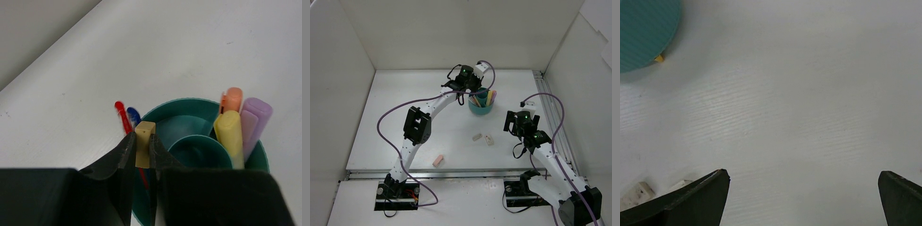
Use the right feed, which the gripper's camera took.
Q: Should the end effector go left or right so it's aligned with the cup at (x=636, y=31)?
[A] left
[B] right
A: A
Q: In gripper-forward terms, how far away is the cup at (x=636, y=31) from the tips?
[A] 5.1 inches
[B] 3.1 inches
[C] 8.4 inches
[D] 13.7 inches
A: A
